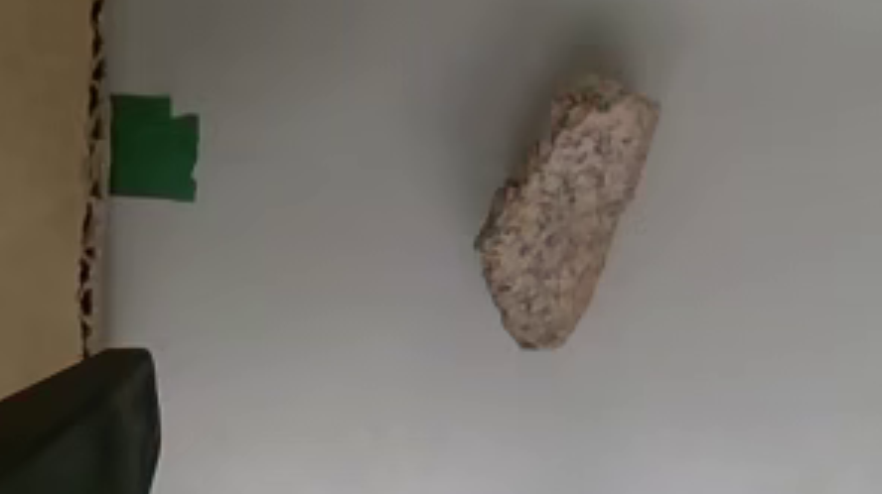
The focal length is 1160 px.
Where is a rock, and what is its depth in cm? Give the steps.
Pixel: (546, 239)
Opposite edges: (508, 333), (610, 82)
Size in pixels = √((610 − 508)² + (333 − 82)²) = 271 px
True size ≈ 6.3 cm
Depth = focal length × true size ÷ size in pixels = 1160 × 6.3 ÷ 271 = 27.0 cm
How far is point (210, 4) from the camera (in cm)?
27.9
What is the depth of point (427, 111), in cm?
28.1
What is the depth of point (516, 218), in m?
0.25
